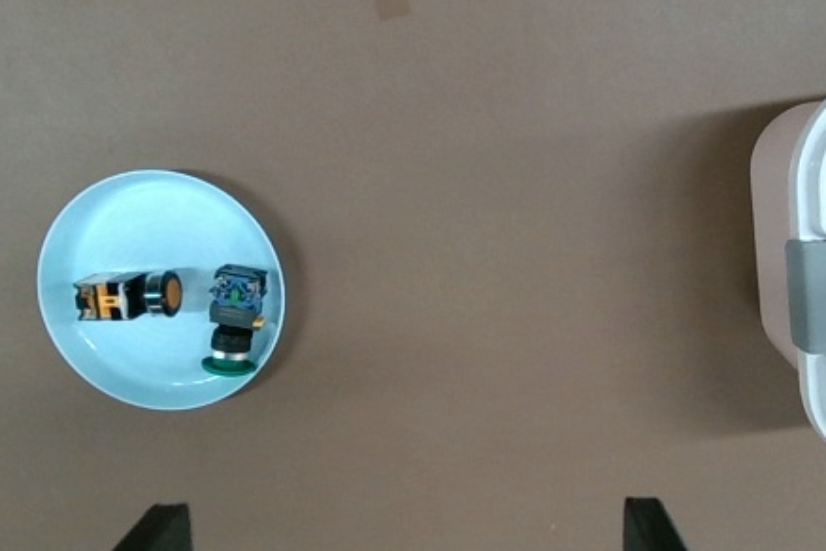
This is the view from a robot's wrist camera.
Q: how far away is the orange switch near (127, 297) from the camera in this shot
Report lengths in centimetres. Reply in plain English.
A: I'd estimate 52.0 centimeters.
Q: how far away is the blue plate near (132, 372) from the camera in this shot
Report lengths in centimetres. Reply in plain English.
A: I'd estimate 56.8 centimeters.
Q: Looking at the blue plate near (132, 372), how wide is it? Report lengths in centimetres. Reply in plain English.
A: Maybe 18.5 centimeters.
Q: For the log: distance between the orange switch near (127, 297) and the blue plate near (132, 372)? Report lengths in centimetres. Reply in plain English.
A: Around 8.0 centimeters.
